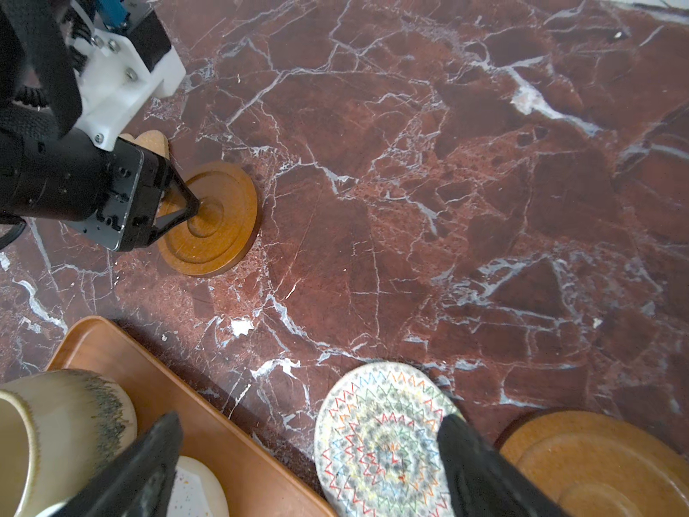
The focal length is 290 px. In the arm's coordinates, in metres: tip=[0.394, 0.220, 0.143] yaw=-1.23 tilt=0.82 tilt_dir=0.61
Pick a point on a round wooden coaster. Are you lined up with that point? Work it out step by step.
Round wooden coaster: at (208, 243)
Spot straight below the gripper: (350, 390)
Gap right in the image ~ -0.125 m
Gap up in the image ~ 0.118 m
Image right, in the arm's axes = (cos(yaw), sin(yaw)) = (cos(-1.23), sin(-1.23)) = (0.334, -0.942)
Image up, in the arm's axes = (-sin(yaw), cos(yaw)) = (0.942, 0.334)
Move = gap right * image right + gap up * image up = -0.125 * (0.334, -0.942) + 0.118 * (0.942, 0.334) = (0.069, 0.157) m
Goal = tip + move = (0.394, 0.220) + (0.069, 0.157) = (0.463, 0.377) m
Distance to move = sqrt(0.069**2 + 0.157**2) = 0.171 m
Lined up (within 0.02 m)? 0.171 >= 0.02, so no
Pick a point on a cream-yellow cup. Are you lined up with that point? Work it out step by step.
Cream-yellow cup: at (36, 435)
Spot straight below the gripper: (350, 390)
Gap right in the image ~ -0.176 m
Gap up in the image ~ -0.019 m
Image right, in the arm's axes = (cos(yaw), sin(yaw)) = (cos(-1.23), sin(-1.23)) = (0.334, -0.942)
Image up, in the arm's axes = (-sin(yaw), cos(yaw)) = (0.942, 0.334)
Move = gap right * image right + gap up * image up = -0.176 * (0.334, -0.942) + (-0.019) * (0.942, 0.334) = (-0.077, 0.159) m
Goal = tip + move = (0.394, 0.220) + (-0.077, 0.159) = (0.317, 0.379) m
Distance to move = sqrt((-0.077)**2 + 0.159**2) = 0.177 m
Lined up (within 0.02 m)? 0.177 >= 0.02, so no
